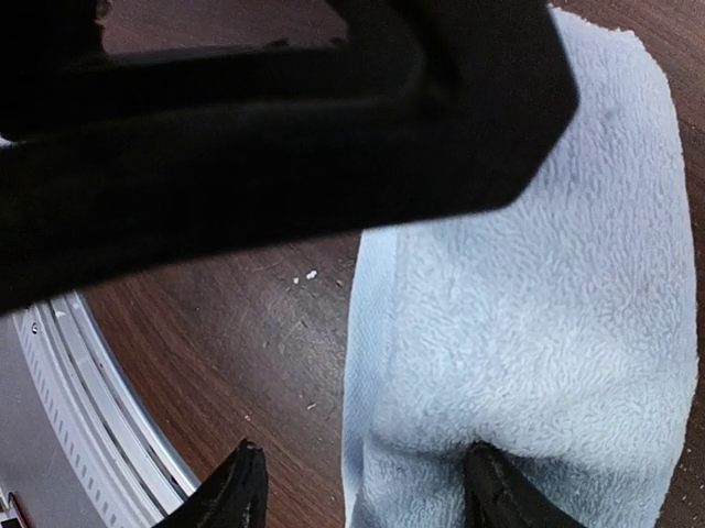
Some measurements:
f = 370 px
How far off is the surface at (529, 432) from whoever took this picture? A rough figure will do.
8 cm
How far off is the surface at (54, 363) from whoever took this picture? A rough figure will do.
22 cm
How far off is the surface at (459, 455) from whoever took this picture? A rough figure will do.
9 cm
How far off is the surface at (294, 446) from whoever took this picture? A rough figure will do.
14 cm
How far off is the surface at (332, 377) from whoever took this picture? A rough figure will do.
13 cm
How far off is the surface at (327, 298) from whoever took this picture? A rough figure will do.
14 cm
